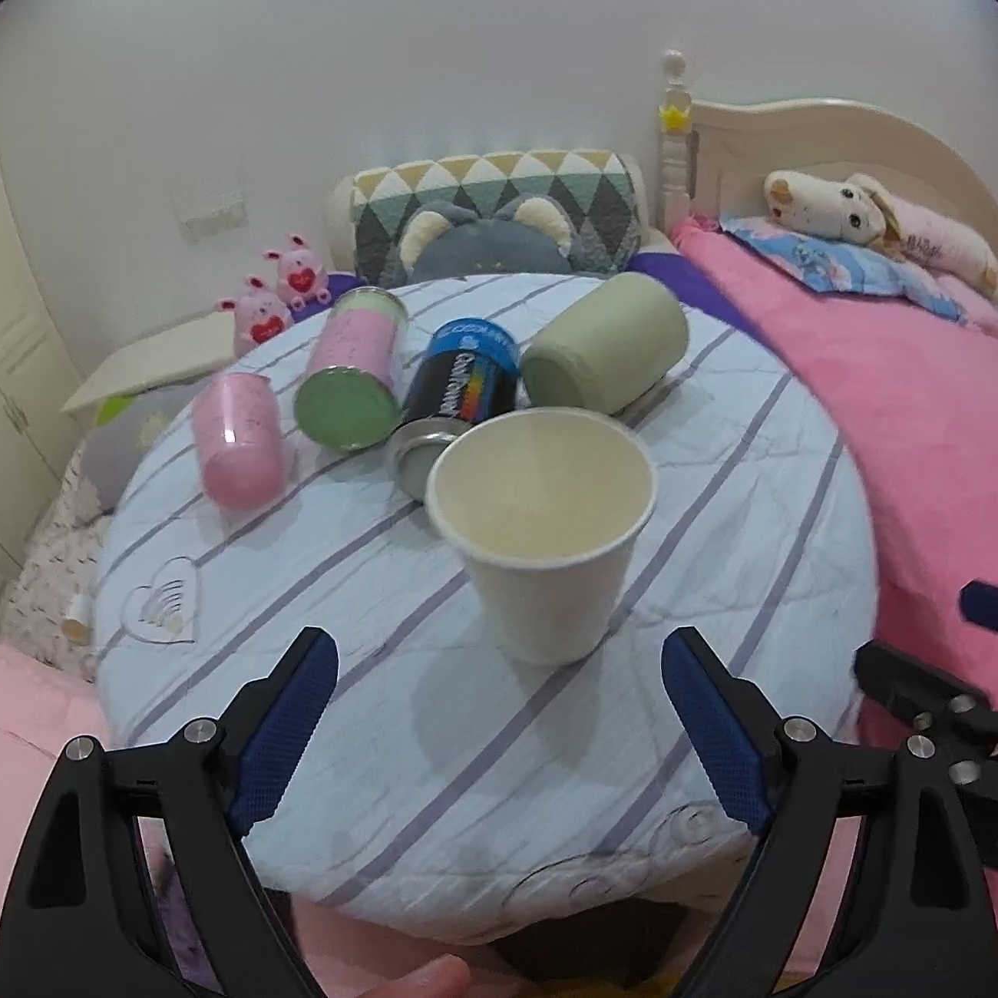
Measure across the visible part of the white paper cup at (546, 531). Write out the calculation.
Physical size ≈ 6.7 cm
Edge pixels: (469, 576), (655, 470)
Size in the image = √((655 − 469)² + (576 − 470)²) = 214 px
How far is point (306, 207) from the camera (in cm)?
104.6
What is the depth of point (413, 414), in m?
0.225
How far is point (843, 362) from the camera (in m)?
0.590
